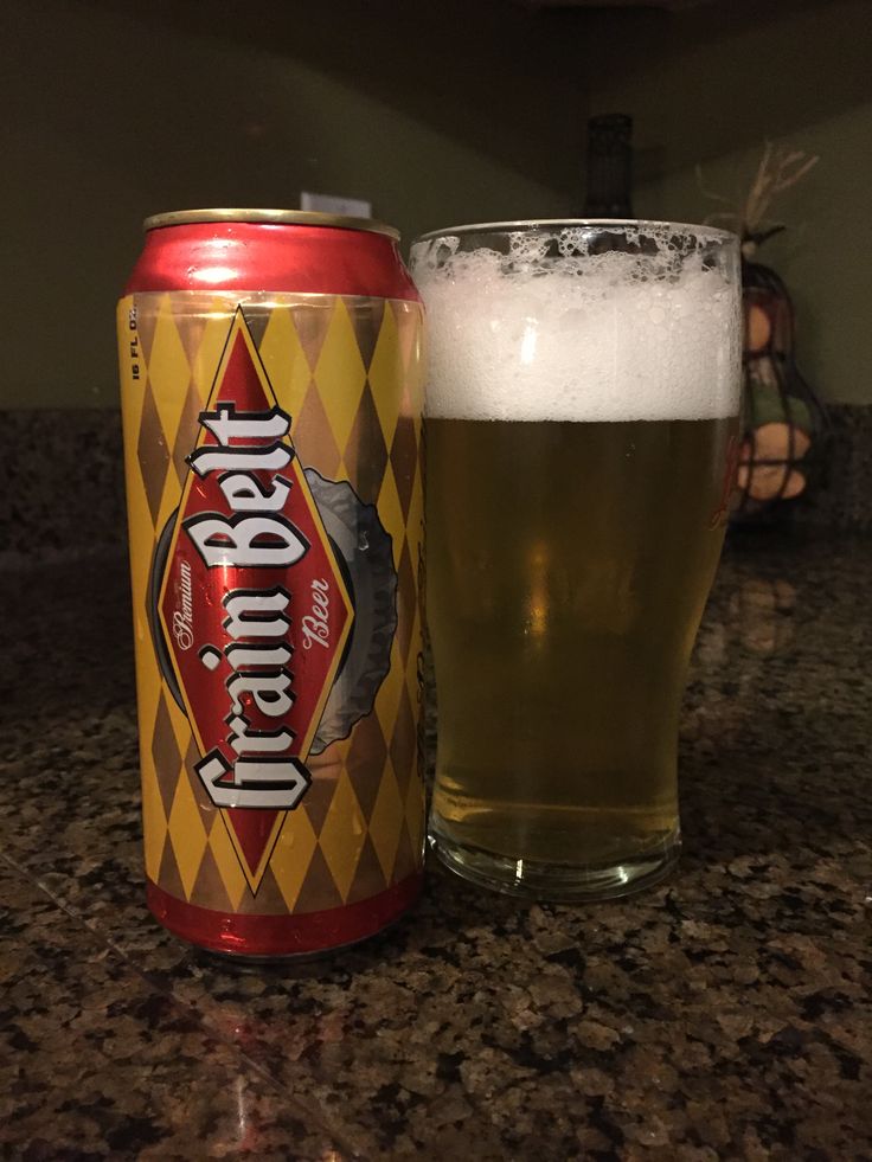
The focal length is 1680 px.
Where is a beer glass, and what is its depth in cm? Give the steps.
Pixel: (569, 538)
Edges: (550, 898), (592, 225)
Apparent size = √((592 - 550)² + (898 - 225)²) = 674 px
Real size ≈ 15.4 cm
Depth = focal length · real size / apparent size = 1680 · 15.4 / 674 = 38.4 cm
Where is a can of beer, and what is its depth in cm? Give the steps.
Pixel: (277, 577)
Edges: (265, 216), (283, 950)
Apparent size = √((283 - 265)² + (950 - 216)²) = 734 px
Real size ≈ 15.7 cm
Depth = focal length · real size / apparent size = 1680 · 15.7 / 734 = 35.9 cm
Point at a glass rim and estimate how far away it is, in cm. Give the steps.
Pixel: (577, 223)
Edges: (411, 242), (731, 230)
Apparent size = √((731 - 411)² + (242 - 230)²) = 320 px
Real size ≈ 7.2 cm
Depth = focal length · real size / apparent size = 1680 · 7.2 / 320 = 37.8 cm
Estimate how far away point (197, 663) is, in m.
0.360
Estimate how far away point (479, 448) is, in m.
0.380
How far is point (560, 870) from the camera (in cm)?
39.4
